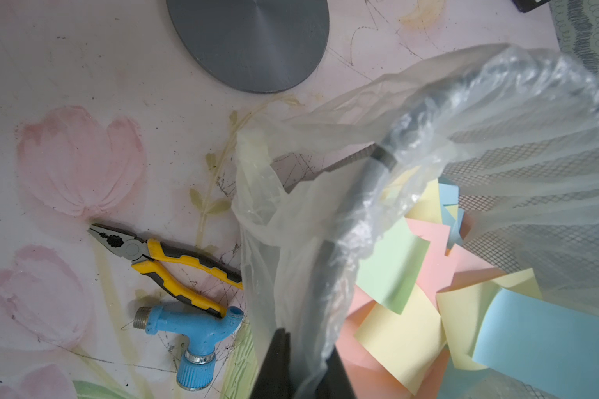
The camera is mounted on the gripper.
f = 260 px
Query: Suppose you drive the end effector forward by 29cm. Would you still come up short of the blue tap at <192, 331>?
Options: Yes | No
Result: No
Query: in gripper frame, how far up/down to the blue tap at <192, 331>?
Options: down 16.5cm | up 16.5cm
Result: down 16.5cm
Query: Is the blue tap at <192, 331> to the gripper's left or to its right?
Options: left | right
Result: left
